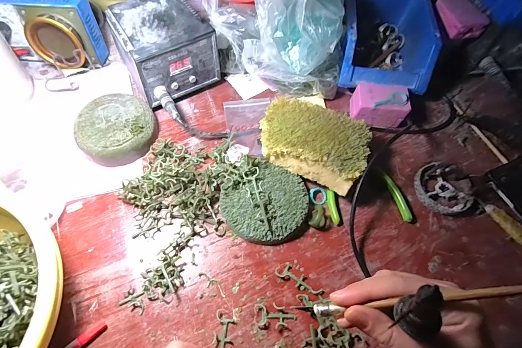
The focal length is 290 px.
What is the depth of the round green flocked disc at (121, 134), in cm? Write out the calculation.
Edges: (73, 130), (158, 130)
True size: about 11.6 cm
Size in the image = 158 - 73 = 85 px
Distance from the camera = focal length * true size / size in the image = 290 * 11.6 / 85 = 39.6 cm
